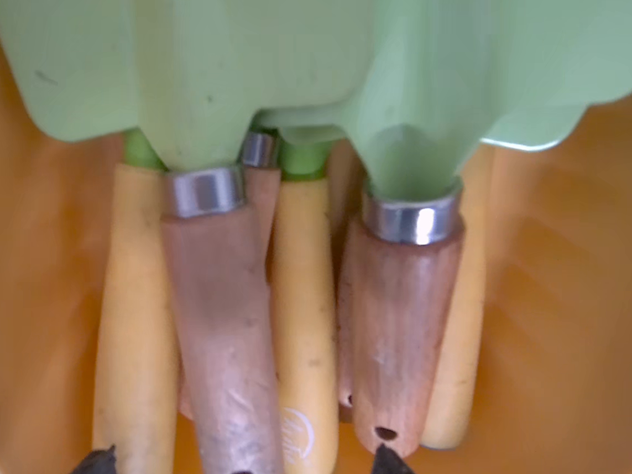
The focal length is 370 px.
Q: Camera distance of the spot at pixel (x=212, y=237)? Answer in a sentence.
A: The scene depth at the spot at pixel (x=212, y=237) is 2.9 in.
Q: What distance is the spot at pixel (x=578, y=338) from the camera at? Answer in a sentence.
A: The distance between the camera and the spot at pixel (x=578, y=338) comes out to 4.7 in.
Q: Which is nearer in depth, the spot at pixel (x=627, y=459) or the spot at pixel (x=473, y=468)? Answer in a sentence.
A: Between the spot at pixel (x=627, y=459) and the spot at pixel (x=473, y=468), the lens is nearest to the spot at pixel (x=627, y=459).
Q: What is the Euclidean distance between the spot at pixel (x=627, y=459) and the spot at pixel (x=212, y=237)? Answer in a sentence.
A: The vector from the spot at pixel (x=627, y=459) to the spot at pixel (x=212, y=237) has a length of 4.5 in.
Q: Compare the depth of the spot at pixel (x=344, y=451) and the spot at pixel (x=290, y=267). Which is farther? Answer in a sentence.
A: Of the pair the spot at pixel (x=344, y=451) and the spot at pixel (x=290, y=267), the one farther out is the spot at pixel (x=344, y=451).
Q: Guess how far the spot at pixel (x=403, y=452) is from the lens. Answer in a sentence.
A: Measured from the camera, the spot at pixel (x=403, y=452) is 4.7 in away.
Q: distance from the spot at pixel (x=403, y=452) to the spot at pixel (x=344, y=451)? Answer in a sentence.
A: In the real scene, the spot at pixel (x=403, y=452) and the spot at pixel (x=344, y=451) are separated by 1.3 in, point to point.
